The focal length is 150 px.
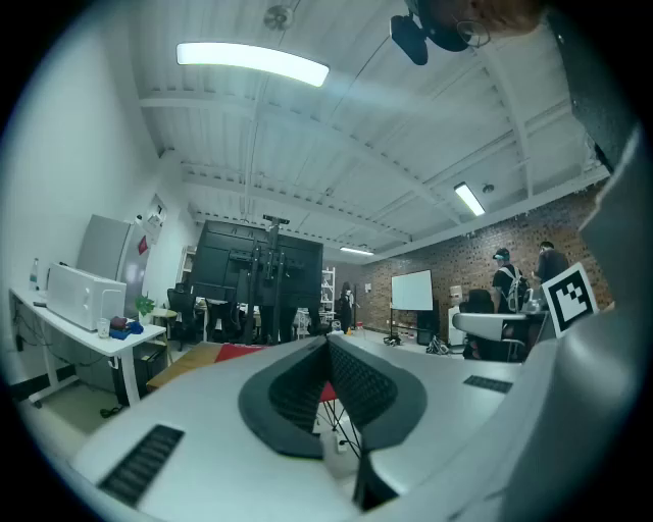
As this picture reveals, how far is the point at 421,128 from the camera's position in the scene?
56.62 inches

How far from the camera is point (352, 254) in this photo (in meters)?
6.04

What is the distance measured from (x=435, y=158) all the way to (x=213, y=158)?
11.469 feet

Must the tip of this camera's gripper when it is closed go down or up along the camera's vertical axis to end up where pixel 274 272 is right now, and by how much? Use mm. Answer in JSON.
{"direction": "down", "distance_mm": 86}

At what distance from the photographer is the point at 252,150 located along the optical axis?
1844 millimetres

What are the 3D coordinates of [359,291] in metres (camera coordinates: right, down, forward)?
(1.413, 1.400, 6.303)

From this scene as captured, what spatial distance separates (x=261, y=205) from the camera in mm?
3258

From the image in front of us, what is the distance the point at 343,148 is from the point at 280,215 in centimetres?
245.6

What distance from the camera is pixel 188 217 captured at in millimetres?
2953

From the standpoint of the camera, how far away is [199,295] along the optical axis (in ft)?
3.51

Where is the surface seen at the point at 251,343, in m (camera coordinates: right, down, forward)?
(-0.599, 0.688, 1.077)

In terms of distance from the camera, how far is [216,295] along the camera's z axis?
1.14 metres

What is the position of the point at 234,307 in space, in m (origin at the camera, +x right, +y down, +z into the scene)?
(-1.401, 0.759, 2.093)

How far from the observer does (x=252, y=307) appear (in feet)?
3.78

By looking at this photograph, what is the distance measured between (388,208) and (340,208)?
109.1 cm

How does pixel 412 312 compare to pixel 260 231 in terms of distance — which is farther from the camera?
pixel 412 312

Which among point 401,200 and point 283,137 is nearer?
point 283,137

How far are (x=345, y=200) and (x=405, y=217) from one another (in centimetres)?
169.8

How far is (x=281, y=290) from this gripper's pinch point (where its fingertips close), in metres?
1.27

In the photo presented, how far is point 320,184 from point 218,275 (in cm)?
226.8

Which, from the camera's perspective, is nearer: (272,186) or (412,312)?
(272,186)

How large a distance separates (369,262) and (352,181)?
4155 mm

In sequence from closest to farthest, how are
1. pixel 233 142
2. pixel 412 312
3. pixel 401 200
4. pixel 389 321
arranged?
pixel 233 142, pixel 401 200, pixel 412 312, pixel 389 321

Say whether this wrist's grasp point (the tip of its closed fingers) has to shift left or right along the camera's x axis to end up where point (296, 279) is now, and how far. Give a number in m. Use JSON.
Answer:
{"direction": "left", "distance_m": 0.304}

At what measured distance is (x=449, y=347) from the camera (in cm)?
247.5

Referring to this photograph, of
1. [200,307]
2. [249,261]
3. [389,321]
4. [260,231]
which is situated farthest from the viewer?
[389,321]

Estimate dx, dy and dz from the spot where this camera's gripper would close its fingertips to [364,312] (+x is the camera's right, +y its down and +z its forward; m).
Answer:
(1.499, 2.079, 5.599)
